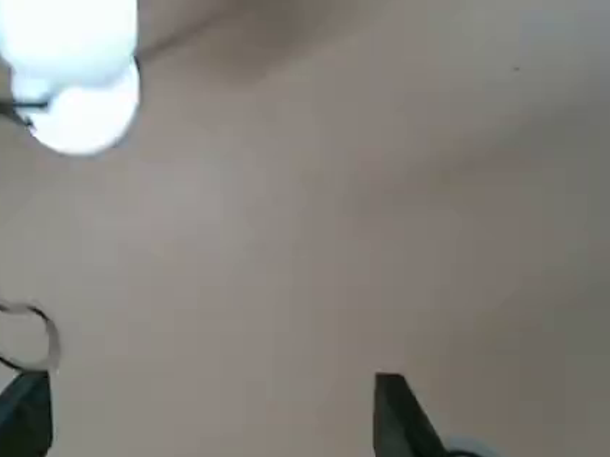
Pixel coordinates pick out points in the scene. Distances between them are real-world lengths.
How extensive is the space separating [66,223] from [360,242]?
1.031ft

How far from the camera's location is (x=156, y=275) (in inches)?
23.17

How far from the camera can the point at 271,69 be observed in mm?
554

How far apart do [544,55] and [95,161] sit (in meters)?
0.46

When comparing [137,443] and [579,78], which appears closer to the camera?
[579,78]

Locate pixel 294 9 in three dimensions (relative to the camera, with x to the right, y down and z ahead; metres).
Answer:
(-0.011, -0.218, 0.544)

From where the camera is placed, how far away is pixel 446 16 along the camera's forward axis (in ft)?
1.78

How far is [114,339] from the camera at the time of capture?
0.60m

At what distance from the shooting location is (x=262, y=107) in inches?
22.03

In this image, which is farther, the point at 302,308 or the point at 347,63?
the point at 302,308

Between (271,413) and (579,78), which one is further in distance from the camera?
(271,413)

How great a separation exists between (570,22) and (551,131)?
0.10 meters

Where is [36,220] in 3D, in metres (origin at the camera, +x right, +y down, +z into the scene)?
(-0.295, -0.008, 0.585)

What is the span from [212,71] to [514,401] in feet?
1.49

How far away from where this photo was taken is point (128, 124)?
0.57m

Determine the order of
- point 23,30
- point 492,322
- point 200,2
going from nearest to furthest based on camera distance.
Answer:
point 23,30 < point 200,2 < point 492,322

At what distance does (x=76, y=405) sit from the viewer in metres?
0.61

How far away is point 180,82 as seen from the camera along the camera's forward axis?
0.56 metres

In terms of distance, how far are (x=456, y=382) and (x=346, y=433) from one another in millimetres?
126

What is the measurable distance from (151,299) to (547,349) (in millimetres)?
406

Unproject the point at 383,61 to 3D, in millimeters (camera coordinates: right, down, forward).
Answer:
(75, -164, 549)

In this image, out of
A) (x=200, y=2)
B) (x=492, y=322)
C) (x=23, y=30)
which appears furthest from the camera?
(x=492, y=322)

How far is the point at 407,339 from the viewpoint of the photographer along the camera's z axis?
58.9cm
